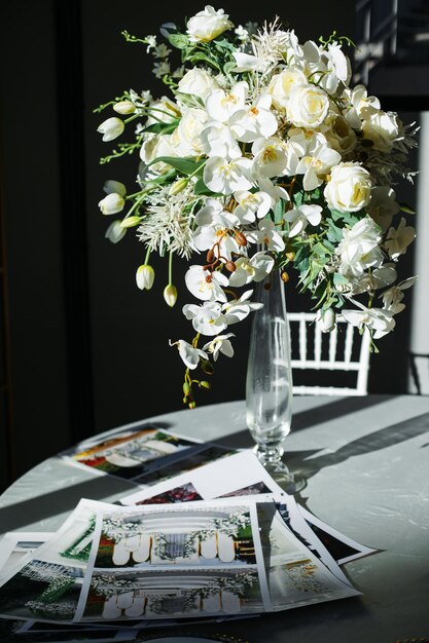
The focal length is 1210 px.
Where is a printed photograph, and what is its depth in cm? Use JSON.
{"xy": [173, 595], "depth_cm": 155.3}
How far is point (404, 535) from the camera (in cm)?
171.6
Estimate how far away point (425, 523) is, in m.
1.753
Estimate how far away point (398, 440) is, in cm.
210.1
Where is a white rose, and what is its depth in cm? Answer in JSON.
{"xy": [360, 248], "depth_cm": 158.2}
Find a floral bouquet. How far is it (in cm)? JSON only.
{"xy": [262, 179], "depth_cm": 162.5}
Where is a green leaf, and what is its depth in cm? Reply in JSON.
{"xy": [180, 163], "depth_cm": 167.8}
